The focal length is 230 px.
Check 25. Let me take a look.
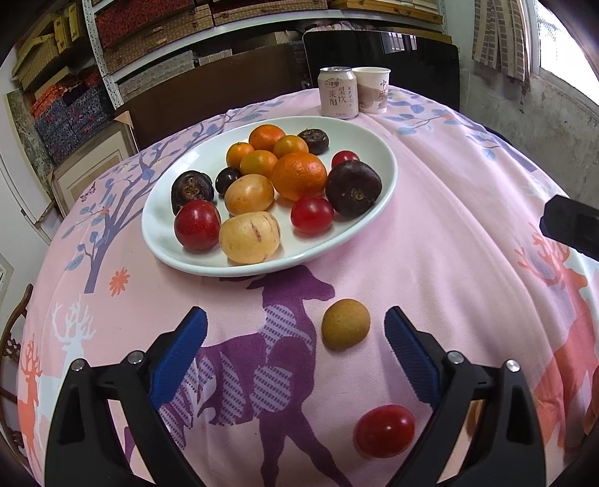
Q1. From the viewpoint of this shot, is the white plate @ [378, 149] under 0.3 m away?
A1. yes

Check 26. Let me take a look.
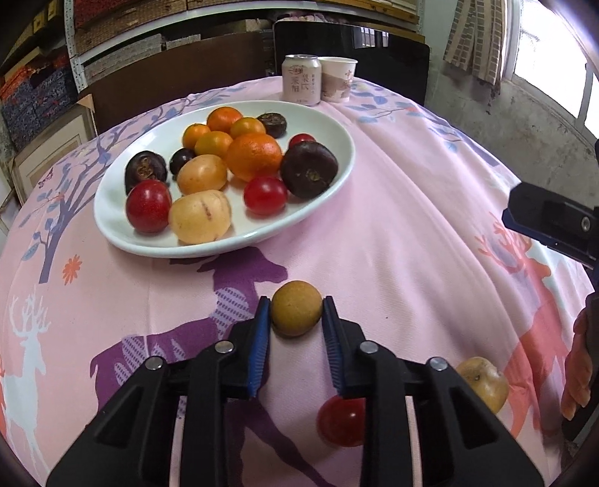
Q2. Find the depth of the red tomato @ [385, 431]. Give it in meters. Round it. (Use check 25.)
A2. 0.07 m

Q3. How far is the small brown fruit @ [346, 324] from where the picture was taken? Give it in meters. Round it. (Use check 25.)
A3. 0.12 m

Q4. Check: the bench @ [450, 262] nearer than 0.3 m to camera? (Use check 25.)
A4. yes

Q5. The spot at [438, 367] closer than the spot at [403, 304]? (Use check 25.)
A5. yes

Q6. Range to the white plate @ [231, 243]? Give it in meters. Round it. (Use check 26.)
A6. 0.12 m

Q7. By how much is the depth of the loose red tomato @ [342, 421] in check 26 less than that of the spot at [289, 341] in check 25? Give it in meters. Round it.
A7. 0.06 m

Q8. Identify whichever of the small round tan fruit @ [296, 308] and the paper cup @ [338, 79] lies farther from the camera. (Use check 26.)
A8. the paper cup

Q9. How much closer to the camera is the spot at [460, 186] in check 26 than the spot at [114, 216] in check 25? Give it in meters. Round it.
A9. 0.06 m

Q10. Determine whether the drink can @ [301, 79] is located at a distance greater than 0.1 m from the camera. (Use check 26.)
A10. yes

